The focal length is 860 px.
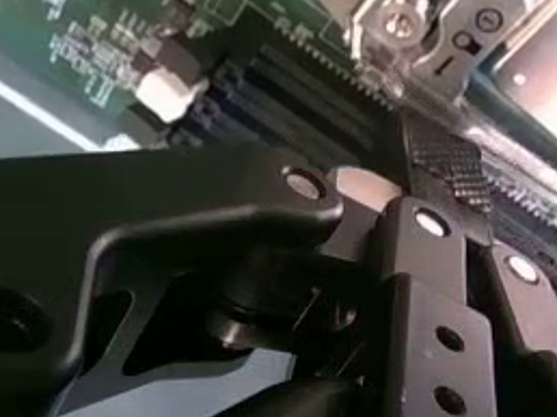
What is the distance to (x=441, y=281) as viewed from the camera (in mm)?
106

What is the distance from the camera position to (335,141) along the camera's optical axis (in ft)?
0.527

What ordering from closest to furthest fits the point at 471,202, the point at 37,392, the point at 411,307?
the point at 37,392, the point at 411,307, the point at 471,202

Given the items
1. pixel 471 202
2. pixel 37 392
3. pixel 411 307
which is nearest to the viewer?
pixel 37 392

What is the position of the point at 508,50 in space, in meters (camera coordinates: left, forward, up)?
(-0.036, 0.131, 0.025)

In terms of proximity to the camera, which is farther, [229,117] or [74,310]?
[229,117]

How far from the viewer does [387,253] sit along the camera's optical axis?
10.8 centimetres

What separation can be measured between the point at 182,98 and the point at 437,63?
4.4 centimetres

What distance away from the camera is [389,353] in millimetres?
85

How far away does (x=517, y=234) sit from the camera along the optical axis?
16.6 cm

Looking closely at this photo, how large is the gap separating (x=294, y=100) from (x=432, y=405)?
87mm

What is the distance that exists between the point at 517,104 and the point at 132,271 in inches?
2.93

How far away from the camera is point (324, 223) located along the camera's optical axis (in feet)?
0.358

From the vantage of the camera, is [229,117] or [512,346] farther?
[229,117]

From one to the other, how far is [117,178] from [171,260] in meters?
0.011

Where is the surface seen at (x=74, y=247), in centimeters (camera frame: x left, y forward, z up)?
(1.9, 8.4, -0.4)

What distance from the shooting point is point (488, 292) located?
117mm

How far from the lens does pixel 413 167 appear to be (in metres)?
0.137

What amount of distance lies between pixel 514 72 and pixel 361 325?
5.5 centimetres

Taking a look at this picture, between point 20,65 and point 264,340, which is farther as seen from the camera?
point 20,65

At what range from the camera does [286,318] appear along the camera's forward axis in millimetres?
112

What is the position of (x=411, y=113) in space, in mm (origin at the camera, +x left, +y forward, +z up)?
(-24, 151, 17)

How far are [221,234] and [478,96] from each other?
0.061 metres
